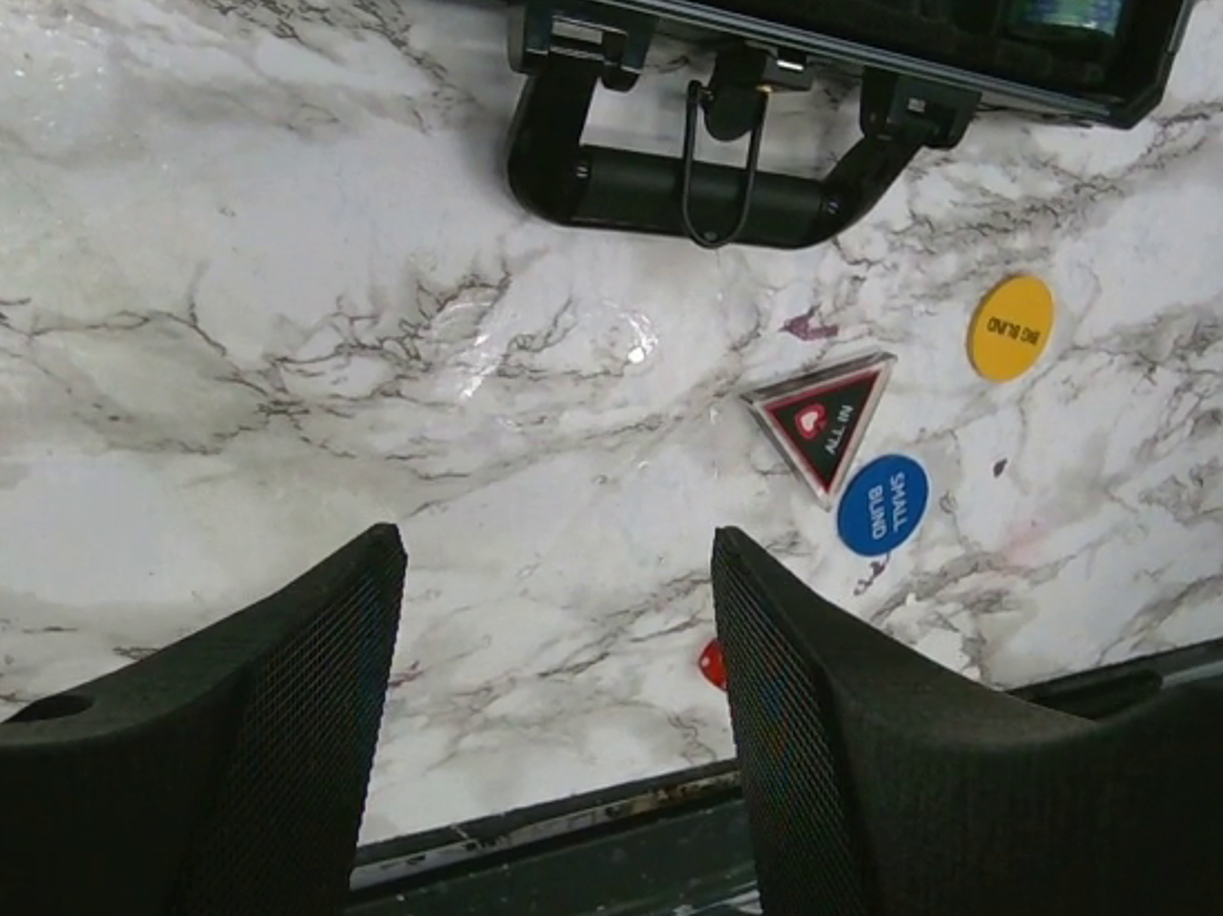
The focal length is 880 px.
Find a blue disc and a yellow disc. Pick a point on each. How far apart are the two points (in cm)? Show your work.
Blue disc: at (887, 495), depth ≈ 38.9 cm
Yellow disc: at (1012, 324), depth ≈ 38.5 cm
Gap in the image plane ≈ 9.3 cm
Depth gap = 38.9 - 38.5 = 0.4 cm
Straight-line distance = sqrt(gap in the image plane^2 + depth gap^2) = sqrt(9.3^2 + 0.4^2) = 9.3 cm
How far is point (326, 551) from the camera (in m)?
0.292
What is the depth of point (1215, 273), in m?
0.439
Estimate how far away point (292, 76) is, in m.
0.239
